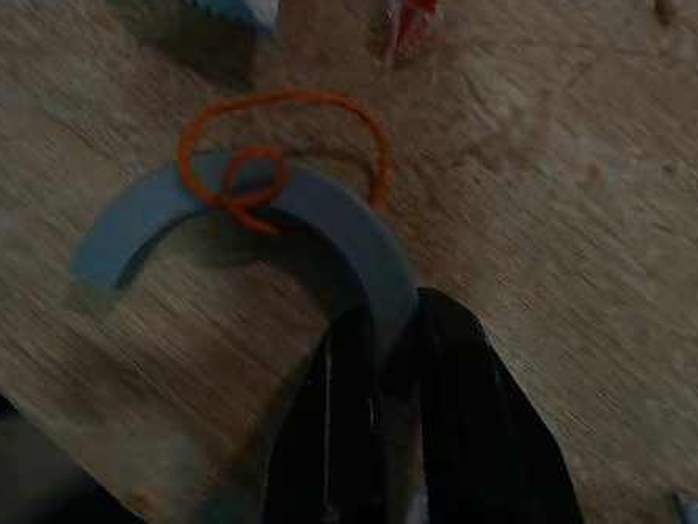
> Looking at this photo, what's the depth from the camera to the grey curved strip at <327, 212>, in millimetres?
111 mm
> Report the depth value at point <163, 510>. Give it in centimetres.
12.0 cm
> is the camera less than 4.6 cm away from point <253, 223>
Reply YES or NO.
NO
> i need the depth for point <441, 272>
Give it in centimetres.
11.5 cm
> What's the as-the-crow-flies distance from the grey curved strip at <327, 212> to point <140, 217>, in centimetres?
3.5 cm
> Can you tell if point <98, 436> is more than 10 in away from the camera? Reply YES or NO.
NO
